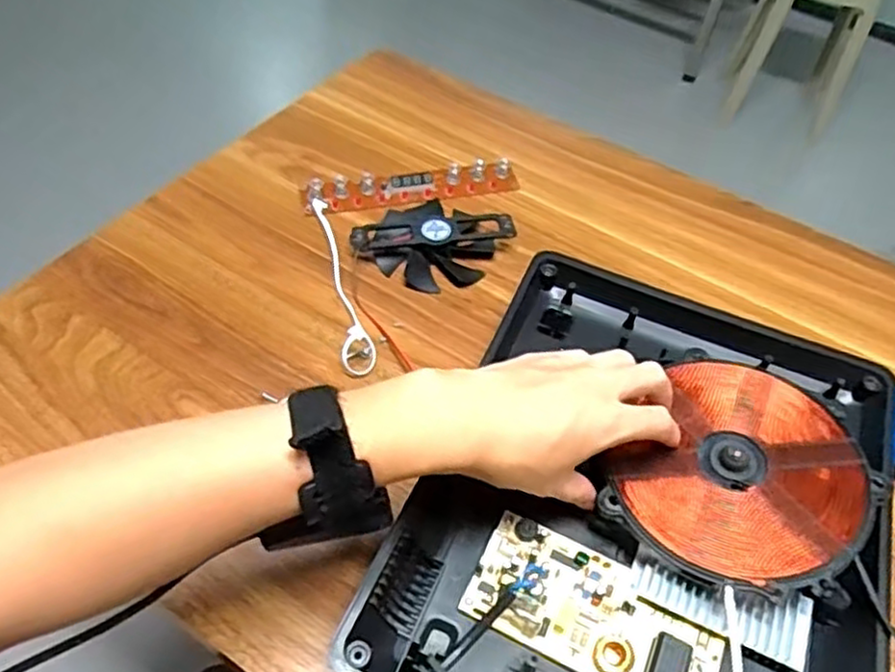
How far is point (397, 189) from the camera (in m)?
0.663
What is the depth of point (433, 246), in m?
0.607
